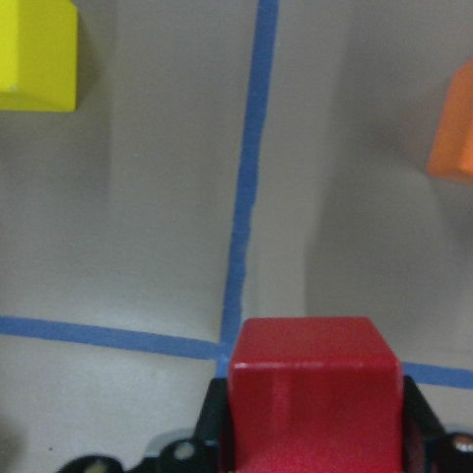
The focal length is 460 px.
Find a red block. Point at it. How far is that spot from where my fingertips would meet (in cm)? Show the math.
Where the fingertips would meet: pixel (309, 401), depth ≈ 16.0 cm
Red block: pixel (316, 383), depth ≈ 13.0 cm
Ahead = object depth - fingertip depth = 13.0 - 16.0 = -3.0 cm
Right of the fingertips ≈ 0.0 cm
Down from the fingertips ≈ -1.6 cm
Distance = √(ahead² + right² + down²) = √((-3.0)² + 0.0² + (-1.6)²) = 3.4 cm
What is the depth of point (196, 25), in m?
0.212
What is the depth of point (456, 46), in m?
0.207
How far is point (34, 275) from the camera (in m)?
0.230
